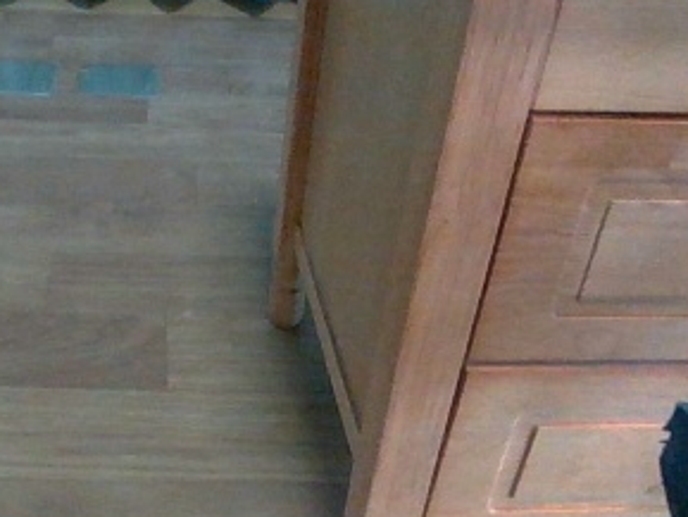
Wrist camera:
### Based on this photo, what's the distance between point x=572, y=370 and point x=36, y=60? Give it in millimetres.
The real-world distance between point x=572, y=370 and point x=36, y=60 is approximately 1208 millimetres.

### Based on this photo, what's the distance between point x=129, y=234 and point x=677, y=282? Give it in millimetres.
The real-world distance between point x=129, y=234 and point x=677, y=282 is approximately 713 millimetres.

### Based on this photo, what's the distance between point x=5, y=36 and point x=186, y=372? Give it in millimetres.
The real-world distance between point x=5, y=36 and point x=186, y=372 is approximately 948 millimetres.

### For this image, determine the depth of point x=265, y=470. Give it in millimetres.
Along the camera's viewing axis, point x=265, y=470 is 817 millimetres out.

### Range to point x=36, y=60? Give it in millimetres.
The camera is separated from point x=36, y=60 by 1510 millimetres.

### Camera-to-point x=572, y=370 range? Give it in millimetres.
The camera depth at point x=572, y=370 is 555 millimetres.

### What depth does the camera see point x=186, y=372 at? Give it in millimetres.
The depth of point x=186, y=372 is 908 millimetres.

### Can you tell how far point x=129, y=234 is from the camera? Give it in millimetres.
The depth of point x=129, y=234 is 1104 millimetres.

